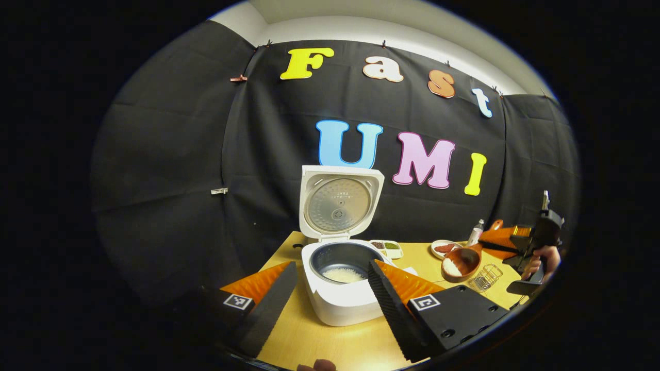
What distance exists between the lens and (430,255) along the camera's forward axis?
25.15 inches

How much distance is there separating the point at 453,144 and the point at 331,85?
2.475 ft

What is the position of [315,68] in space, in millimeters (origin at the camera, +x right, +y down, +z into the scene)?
(-86, -754, 667)

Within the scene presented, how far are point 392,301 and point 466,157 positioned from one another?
3.390ft

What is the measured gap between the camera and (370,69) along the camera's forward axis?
657 millimetres

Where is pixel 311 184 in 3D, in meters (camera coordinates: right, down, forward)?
(-0.051, -0.015, 0.419)

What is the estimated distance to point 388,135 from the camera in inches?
29.55

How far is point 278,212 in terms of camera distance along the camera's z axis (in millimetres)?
897

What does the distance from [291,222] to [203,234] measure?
1.703ft

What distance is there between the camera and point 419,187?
30.55 inches

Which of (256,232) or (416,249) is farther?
(256,232)

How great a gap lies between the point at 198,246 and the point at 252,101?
0.938 meters

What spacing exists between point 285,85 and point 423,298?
39.41 inches

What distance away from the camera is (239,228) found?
2.842ft

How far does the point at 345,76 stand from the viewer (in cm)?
67.6

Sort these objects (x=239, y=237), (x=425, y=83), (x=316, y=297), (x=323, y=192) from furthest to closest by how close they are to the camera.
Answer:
(x=239, y=237), (x=425, y=83), (x=323, y=192), (x=316, y=297)

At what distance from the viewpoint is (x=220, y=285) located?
688mm

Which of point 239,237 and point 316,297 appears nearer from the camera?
point 316,297

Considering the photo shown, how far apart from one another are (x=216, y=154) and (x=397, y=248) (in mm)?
1069

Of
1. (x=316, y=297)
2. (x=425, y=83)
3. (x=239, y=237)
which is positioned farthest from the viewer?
(x=239, y=237)

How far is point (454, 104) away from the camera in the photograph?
64.2cm

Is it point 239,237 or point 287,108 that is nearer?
point 287,108

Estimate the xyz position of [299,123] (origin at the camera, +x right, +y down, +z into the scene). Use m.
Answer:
(-0.163, -0.375, 0.762)
